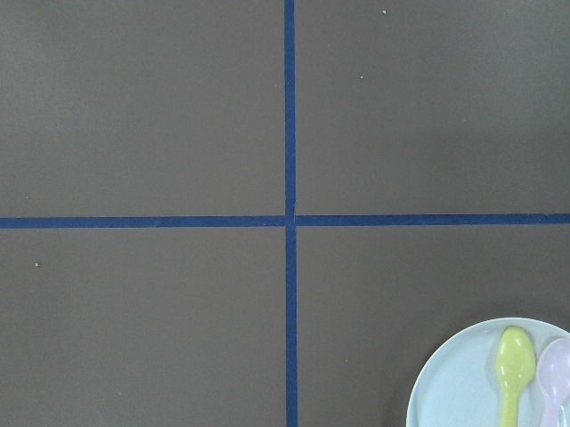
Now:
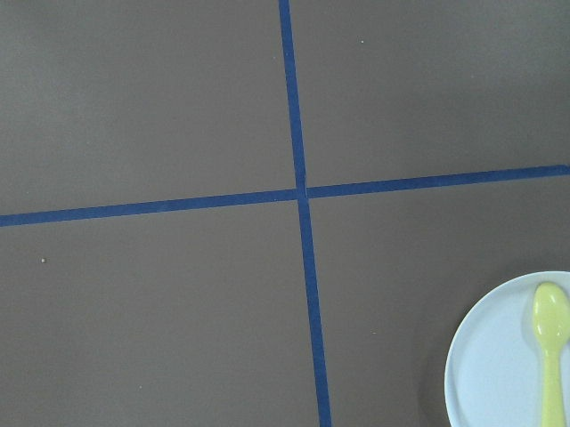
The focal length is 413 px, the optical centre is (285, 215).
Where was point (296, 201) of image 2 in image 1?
[284, 227]
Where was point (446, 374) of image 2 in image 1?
[410, 405]
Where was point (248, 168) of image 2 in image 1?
[240, 192]
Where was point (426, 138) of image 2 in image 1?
[414, 177]
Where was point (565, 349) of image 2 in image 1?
[525, 391]
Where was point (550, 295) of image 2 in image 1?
[516, 339]
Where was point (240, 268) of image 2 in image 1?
[225, 287]
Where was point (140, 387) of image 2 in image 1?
[121, 393]
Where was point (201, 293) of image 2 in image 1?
[186, 308]
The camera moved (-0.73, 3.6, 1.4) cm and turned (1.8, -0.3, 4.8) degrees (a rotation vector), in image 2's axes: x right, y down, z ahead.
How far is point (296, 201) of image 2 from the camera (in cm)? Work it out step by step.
Same point in image 1: (284, 227)
Lens distortion: small
Without the rotation = (284, 227) rotated by (-1.8, 0.3, -4.8) degrees = (288, 240)
Disparity in y = 240 - 201 = 39 px
Pixels from centre = 240 - 215 = 25 px
Depth = (focal length × move down - pixels from centre × move ahead) / disparity = (413 × 3.6 - 25 × 1.4) / 39 = (1486.8 - 35) / 39 = 1451.8 / 39 = 37.2 cm
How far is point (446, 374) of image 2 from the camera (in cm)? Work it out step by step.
Same point in image 1: (410, 405)
Lens distortion: small
Without the rotation = (410, 405) rotated by (-1.8, 0.3, -4.8) degrees = (431, 410)
Disparity in y = 410 - 374 = 36 px
Pixels from centre = 410 - 215 = 195 px
Depth = (focal length × move down - pixels from centre × move ahead) / disparity = (413 × 3.6 - 195 × 1.4) / 36 = (1486.8 - 273) / 36 = 1213.8 / 36 = 33.7 cm
